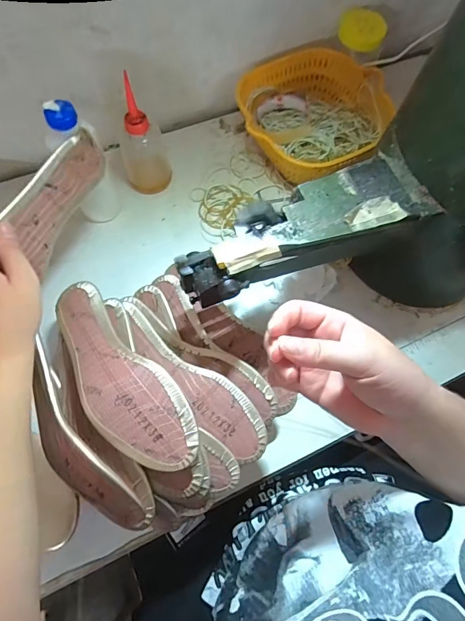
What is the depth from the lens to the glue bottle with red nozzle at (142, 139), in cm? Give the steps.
Edge pixels: (123, 71), (160, 192)
True size parallel to the image plane: about 16.9 cm
Size in the image = sqrt((160 - 123)^2 + (192 - 71)^2) = 127 px
Focal length: about 380 px
Depth = focal length * true size / size in the image = 380 * 16.9 / 127 = 50.6 cm
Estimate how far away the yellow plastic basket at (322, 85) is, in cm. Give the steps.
Edge pixels: (247, 133), (384, 80)
True size parallel to the image plane: about 22.3 cm
Size in the image = sqrt((384 - 247)^2 + (133 - 80)^2) = 147 px
Depth = focal length * true size / size in the image = 380 * 22.3 / 147 = 57.6 cm
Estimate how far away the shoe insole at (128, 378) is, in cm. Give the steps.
Edge pixels: (55, 308), (188, 466)
True size parallel to the image plane: about 20.9 cm
Size in the image = sqrt((188 - 55)^2 + (466 - 308)^2) = 207 px
Depth = focal length * true size / size in the image = 380 * 20.9 / 207 = 38.4 cm
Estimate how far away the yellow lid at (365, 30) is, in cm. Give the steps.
Edge pixels: (337, 30), (387, 30)
True size parallel to the image plane: about 7.5 cm
Size in the image = 387 - 337 = 50 px
Depth = focal length * true size / size in the image = 380 * 7.5 / 50 = 57.0 cm
